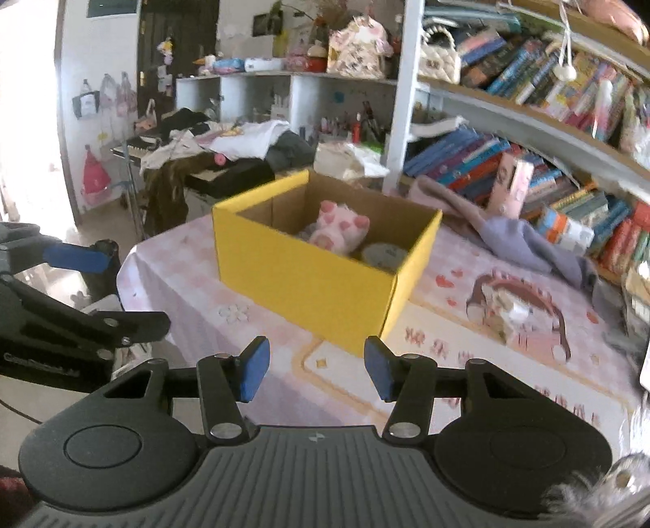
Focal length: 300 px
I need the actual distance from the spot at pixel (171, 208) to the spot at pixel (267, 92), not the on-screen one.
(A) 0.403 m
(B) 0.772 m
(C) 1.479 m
(B) 0.772 m
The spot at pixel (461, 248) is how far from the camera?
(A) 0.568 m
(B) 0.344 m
(A) 0.568 m
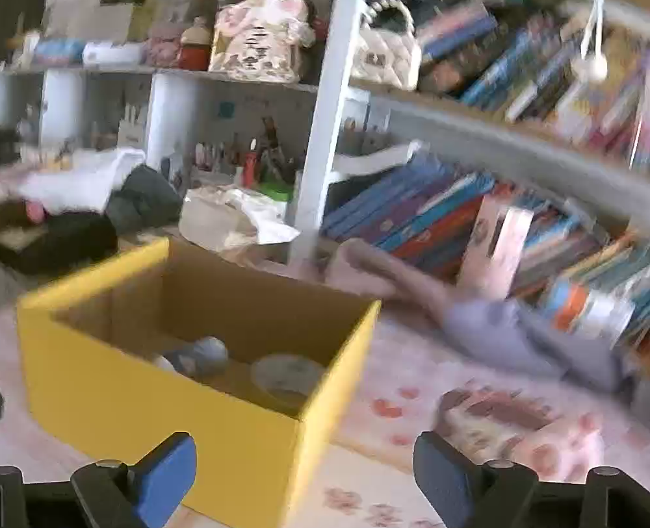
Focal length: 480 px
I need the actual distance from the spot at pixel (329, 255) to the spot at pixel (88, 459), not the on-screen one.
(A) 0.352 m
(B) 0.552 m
(B) 0.552 m
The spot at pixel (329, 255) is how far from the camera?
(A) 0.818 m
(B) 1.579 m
(A) 0.818 m
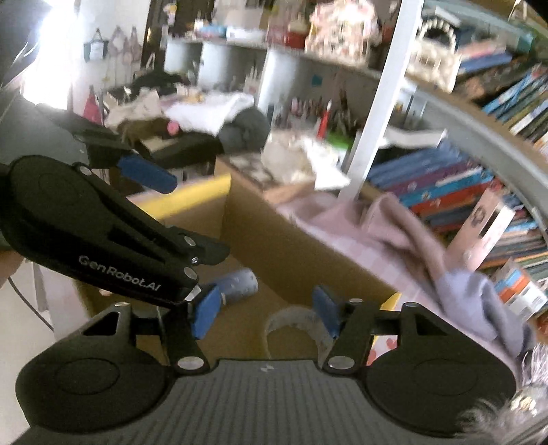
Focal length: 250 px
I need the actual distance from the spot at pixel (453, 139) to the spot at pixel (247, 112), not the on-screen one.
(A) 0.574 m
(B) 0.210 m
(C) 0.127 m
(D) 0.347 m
(A) 0.574 m
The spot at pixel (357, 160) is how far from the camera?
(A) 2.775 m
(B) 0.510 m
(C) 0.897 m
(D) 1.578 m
(B) 0.510 m
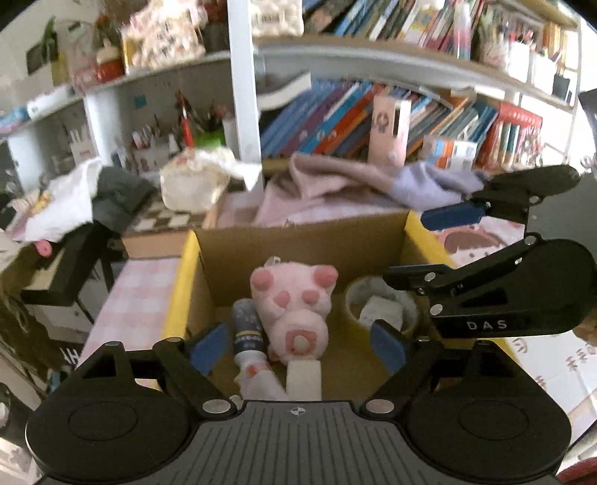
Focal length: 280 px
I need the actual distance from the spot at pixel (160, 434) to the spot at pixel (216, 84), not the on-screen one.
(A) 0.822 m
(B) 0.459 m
(A) 0.822 m
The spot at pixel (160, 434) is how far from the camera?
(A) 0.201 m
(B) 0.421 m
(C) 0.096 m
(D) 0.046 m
(D) 0.046 m
